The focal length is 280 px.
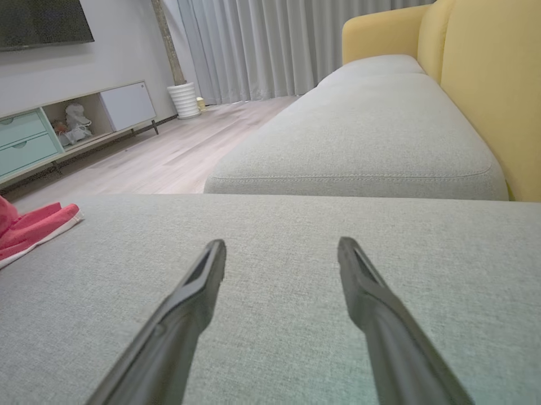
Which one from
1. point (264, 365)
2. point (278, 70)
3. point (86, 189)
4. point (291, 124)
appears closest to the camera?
point (264, 365)

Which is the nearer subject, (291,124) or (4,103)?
(291,124)

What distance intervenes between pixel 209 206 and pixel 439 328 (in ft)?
0.94

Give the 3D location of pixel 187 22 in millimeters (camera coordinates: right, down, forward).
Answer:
(-1056, -2304, 3722)

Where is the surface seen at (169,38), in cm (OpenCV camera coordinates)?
(-110.0, -179.6, 317.6)

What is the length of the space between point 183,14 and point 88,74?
1757 mm

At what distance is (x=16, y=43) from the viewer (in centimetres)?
197.9

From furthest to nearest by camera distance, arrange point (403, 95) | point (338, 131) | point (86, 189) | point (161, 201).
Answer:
1. point (86, 189)
2. point (403, 95)
3. point (338, 131)
4. point (161, 201)

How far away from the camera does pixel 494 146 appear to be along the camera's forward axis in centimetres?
52.8

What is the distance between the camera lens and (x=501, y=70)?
0.53m

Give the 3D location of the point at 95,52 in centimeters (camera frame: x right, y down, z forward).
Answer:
(-159.0, -136.4, 261.7)

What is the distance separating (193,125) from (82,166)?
1.13 metres

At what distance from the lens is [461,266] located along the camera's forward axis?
18.6 cm

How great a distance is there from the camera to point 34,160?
6.107ft

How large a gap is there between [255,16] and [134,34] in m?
1.37

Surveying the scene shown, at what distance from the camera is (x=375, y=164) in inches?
18.32

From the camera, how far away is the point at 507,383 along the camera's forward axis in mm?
115

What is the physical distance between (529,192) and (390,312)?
49.0cm

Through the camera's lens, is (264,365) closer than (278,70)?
Yes

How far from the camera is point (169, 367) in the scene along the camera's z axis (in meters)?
0.06

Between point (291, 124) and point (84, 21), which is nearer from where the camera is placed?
point (291, 124)

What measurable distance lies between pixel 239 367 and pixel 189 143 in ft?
7.68

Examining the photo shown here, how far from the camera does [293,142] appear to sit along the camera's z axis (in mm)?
583
